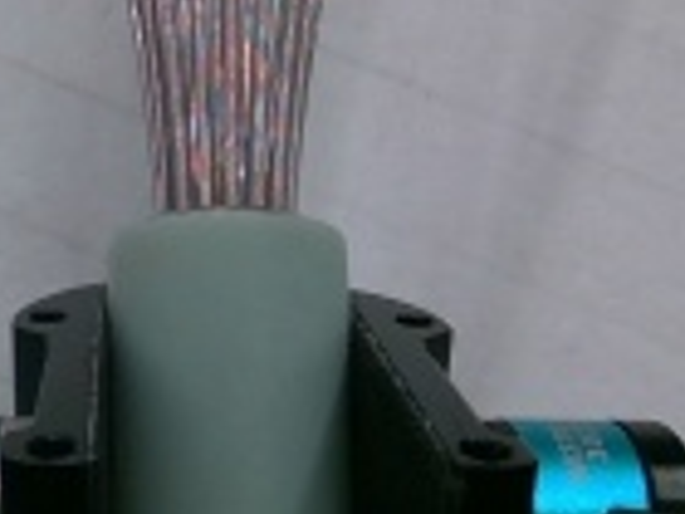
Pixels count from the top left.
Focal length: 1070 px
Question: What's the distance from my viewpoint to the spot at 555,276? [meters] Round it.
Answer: 0.14

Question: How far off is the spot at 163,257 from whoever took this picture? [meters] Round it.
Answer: 0.08

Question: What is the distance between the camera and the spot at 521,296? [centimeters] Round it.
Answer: 14

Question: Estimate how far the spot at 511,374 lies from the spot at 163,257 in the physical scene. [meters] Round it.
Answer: 0.07

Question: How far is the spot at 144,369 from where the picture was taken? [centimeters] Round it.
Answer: 8

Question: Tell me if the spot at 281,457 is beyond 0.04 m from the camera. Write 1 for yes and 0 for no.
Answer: 1

